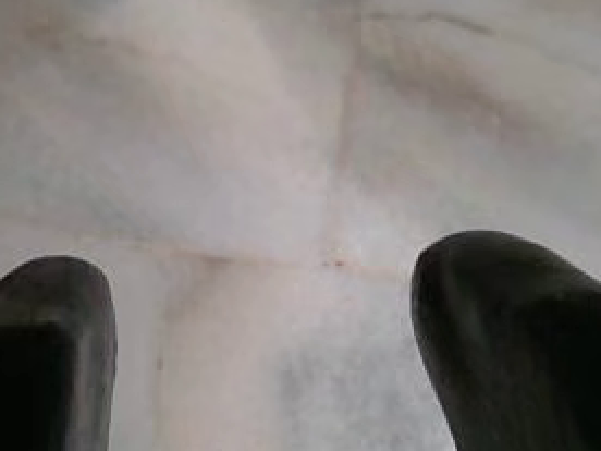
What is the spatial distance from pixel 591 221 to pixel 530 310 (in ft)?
2.204

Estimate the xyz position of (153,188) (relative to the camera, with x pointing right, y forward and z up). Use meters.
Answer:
(-0.109, 0.664, 0.027)

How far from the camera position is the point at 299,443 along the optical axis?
2.145 ft

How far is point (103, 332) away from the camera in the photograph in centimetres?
8.9

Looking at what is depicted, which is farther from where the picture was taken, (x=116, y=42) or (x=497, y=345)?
(x=116, y=42)

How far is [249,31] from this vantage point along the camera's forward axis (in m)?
0.697

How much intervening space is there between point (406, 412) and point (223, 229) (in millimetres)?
191

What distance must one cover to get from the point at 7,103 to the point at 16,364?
625 mm

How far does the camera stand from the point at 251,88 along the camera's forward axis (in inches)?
27.16

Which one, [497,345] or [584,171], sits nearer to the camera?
[497,345]

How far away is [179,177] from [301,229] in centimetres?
10.0

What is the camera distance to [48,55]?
666 millimetres

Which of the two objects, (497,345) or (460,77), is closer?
(497,345)

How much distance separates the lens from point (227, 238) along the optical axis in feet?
2.192

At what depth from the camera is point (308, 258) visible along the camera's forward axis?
67.7 cm

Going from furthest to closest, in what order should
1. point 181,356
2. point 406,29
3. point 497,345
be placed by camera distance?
1. point 406,29
2. point 181,356
3. point 497,345

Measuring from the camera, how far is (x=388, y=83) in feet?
2.329

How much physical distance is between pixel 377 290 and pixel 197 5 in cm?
25.9

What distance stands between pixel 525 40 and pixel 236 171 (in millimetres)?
251

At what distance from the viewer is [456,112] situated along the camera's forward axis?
71.6 cm

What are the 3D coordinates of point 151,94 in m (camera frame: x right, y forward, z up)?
(-0.113, 0.675, 0.099)

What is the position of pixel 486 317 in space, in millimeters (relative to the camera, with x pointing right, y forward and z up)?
(17, 87, -9)

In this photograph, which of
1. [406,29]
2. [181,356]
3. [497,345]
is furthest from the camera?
[406,29]
